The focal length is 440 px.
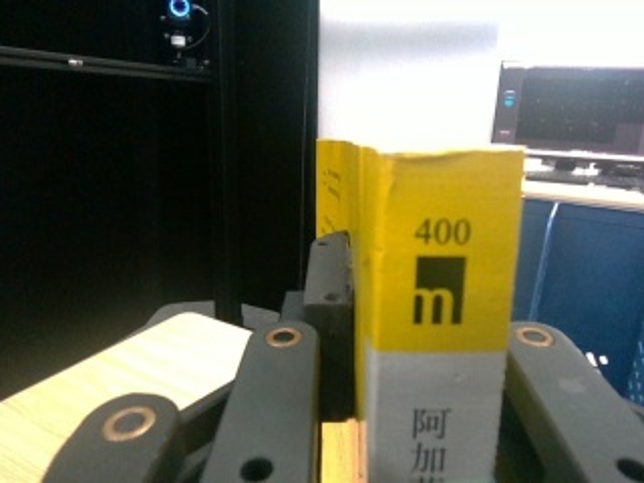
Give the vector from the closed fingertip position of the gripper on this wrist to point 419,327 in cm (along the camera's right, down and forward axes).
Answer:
(-0.3, 0.4, -5.7)

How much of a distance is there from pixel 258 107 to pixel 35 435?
51.68 inches

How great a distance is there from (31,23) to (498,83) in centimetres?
153.1

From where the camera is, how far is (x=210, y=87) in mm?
1577

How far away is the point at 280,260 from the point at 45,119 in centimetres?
86.9

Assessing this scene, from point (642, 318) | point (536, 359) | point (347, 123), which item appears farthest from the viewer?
point (347, 123)

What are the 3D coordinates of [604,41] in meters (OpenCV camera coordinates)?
(1.016, -0.720, 1.505)

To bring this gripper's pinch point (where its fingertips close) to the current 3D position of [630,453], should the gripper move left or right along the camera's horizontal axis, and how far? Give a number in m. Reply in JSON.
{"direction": "right", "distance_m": 0.021}

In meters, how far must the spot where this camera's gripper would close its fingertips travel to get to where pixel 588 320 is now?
0.357

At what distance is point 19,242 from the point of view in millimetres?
1228

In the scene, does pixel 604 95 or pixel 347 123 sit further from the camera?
pixel 347 123

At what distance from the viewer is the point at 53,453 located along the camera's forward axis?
46.0 centimetres

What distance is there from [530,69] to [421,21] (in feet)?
1.539

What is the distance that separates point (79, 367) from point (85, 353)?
39.40 inches

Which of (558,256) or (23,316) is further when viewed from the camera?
(23,316)

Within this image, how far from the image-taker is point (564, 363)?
0.066 meters

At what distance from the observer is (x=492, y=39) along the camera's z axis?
1637 mm

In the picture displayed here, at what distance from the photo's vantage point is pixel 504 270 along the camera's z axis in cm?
5.2

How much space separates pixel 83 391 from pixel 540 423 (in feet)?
2.029

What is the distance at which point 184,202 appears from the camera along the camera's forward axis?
168.6 centimetres

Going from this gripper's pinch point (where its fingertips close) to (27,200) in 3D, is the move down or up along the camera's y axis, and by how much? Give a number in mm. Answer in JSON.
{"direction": "up", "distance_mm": 118}

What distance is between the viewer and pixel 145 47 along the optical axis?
144.8cm

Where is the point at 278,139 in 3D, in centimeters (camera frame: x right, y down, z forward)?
(-15.3, -36.7, 159.1)

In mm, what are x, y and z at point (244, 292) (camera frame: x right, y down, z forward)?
(-315, 212, 1823)

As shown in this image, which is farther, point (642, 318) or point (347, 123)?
point (347, 123)

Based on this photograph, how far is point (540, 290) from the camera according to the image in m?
0.361

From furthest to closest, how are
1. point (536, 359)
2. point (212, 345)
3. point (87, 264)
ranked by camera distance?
1. point (87, 264)
2. point (212, 345)
3. point (536, 359)
